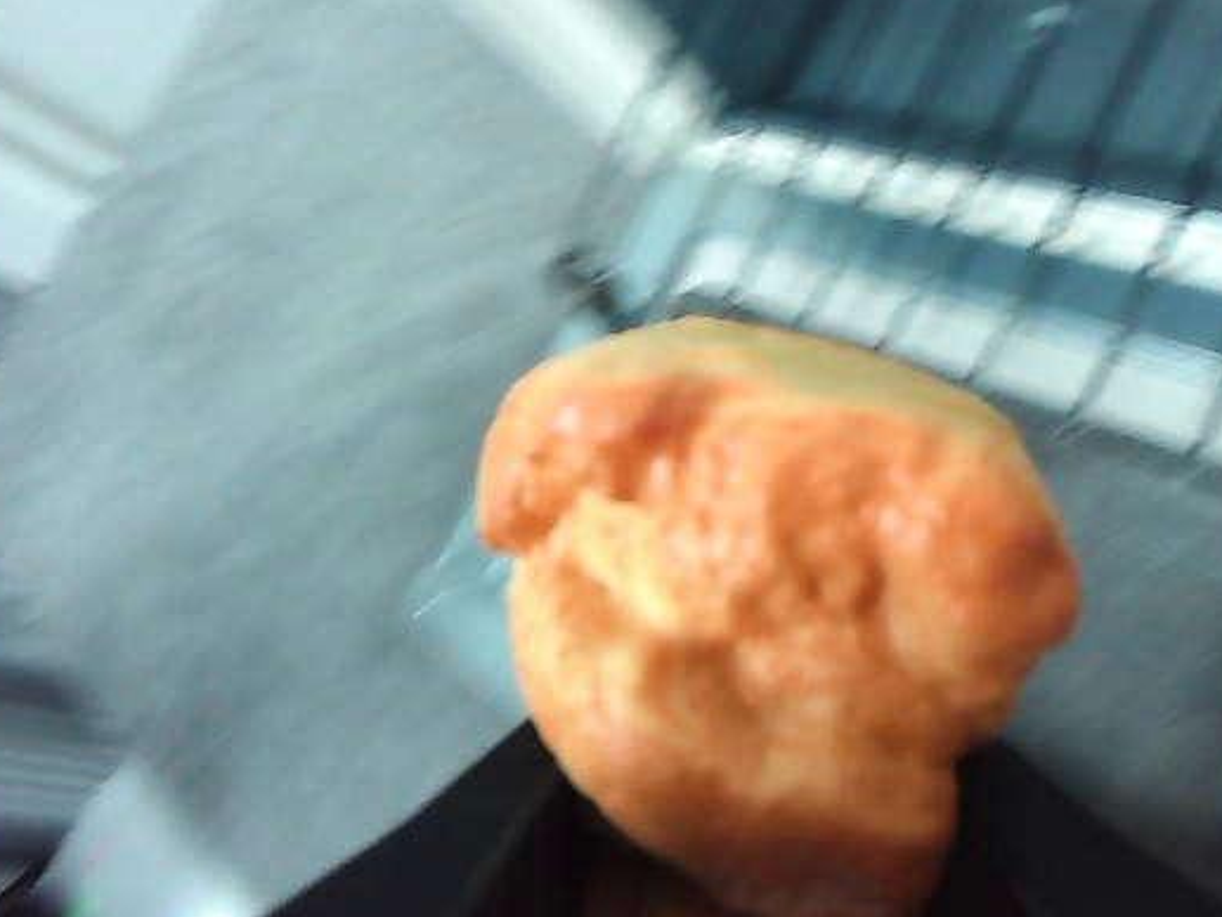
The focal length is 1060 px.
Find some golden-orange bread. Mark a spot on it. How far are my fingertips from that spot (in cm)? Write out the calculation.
Where the fingertips would meet: at (751, 697), depth ≈ 12.3 cm
Golden-orange bread: at (795, 575), depth ≈ 8.2 cm
Ahead = object depth - fingertip depth = 8.2 - 12.3 = -4.1 cm
Right of the fingertips ≈ 0.3 cm
Down from the fingertips ≈ -1.9 cm
Distance = √(ahead² + right² + down²) = √((-4.1)² + 0.3² + (-1.9)²) = 4.5 cm
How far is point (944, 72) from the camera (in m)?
0.337
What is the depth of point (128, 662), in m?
0.486
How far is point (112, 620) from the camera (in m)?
0.507
